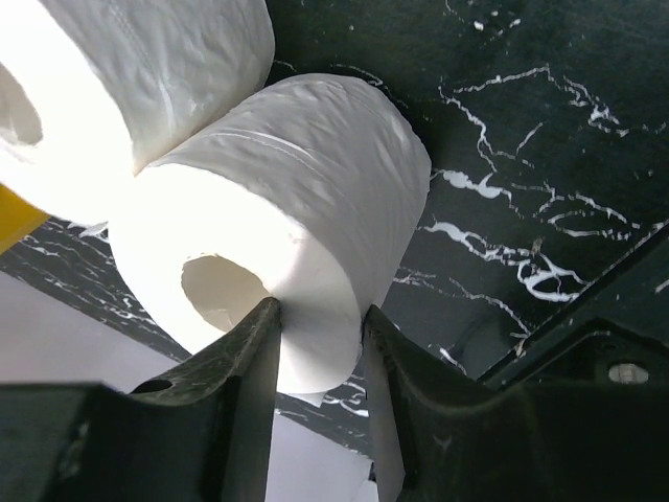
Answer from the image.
At what distance from the camera does the surface at (359, 268) appear, in m? A rough figure will do. Reply in plain English.
Answer:
0.12 meters from the camera.
Distance of the surface at (432, 397) from the lens, in m? A rough figure will do. Reply in plain English.
Answer:
I'd say 0.06 meters.
Measure how far the surface at (359, 268) and the surface at (432, 397) are from each other. Use m. A rough figure will do. Reply in plain English.
Answer:
Roughly 0.06 meters.
Which of these is closer to the viewer: the surface at (578, 306) or the surface at (160, 225)? Reply in plain English.
Answer:
I'd say the surface at (160, 225).
